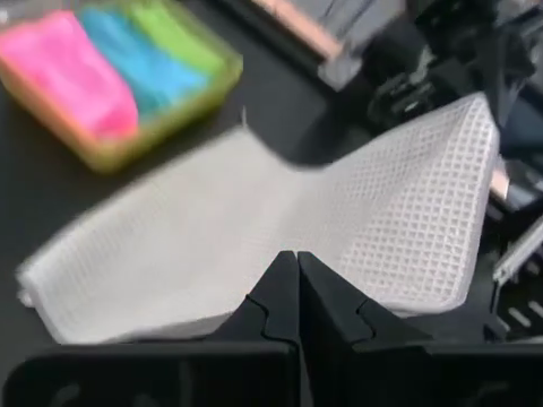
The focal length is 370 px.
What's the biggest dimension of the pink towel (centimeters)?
17.6

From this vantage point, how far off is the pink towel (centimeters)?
40.0

